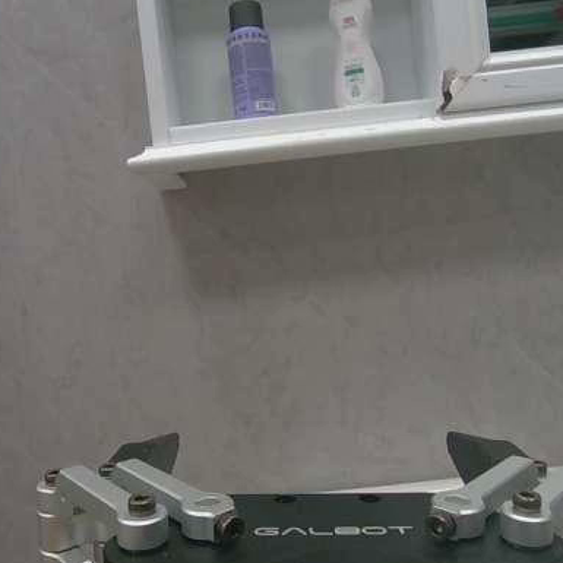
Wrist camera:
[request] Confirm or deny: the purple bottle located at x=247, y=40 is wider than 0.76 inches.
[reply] yes
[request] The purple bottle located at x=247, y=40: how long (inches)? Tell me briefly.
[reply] End to end, the purple bottle located at x=247, y=40 spans about 4.2 inches.
